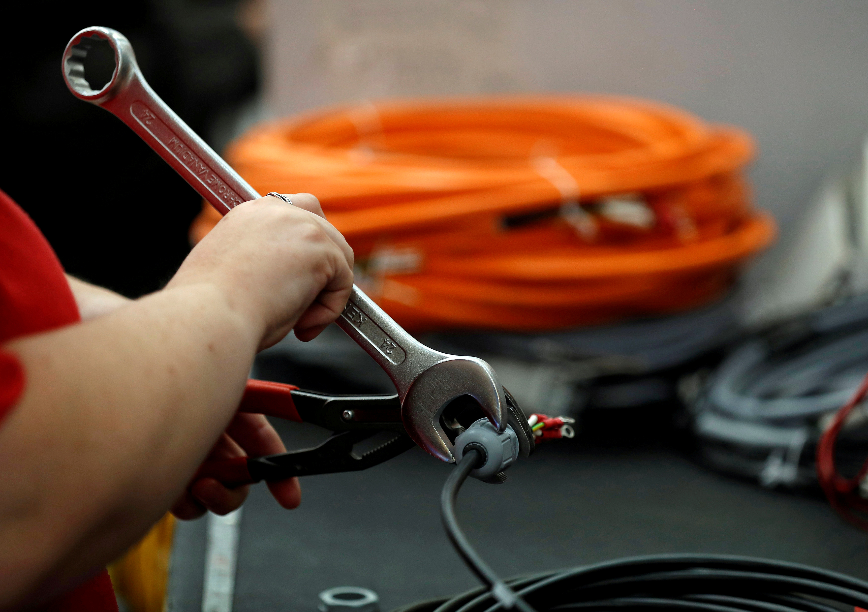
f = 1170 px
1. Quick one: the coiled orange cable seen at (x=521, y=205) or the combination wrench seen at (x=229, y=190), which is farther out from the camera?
The more distant is the coiled orange cable.
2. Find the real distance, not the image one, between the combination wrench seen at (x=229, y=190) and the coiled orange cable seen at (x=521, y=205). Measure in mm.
Best guess: 499 mm.
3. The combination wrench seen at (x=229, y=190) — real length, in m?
My estimate is 0.255 m.
